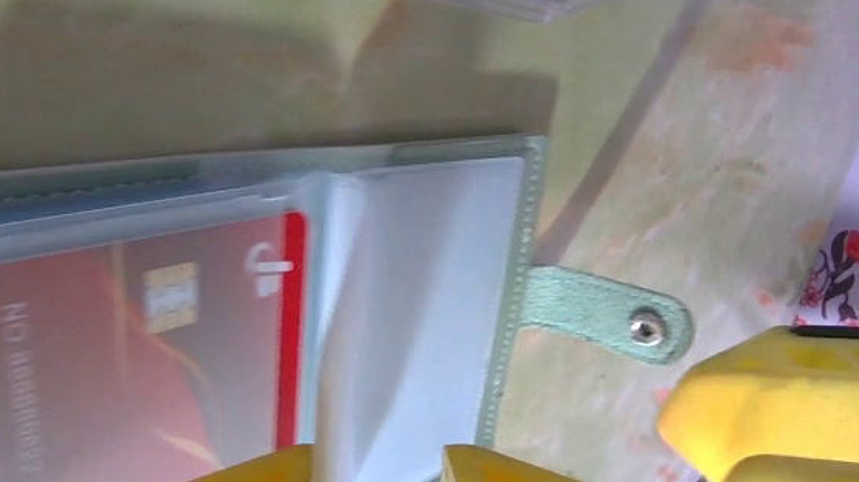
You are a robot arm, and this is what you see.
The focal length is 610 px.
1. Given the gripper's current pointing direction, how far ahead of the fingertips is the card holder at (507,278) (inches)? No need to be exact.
roughly 3 in
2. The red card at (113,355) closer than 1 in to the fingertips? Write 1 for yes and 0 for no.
0
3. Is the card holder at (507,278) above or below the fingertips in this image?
above
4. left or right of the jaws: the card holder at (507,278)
right
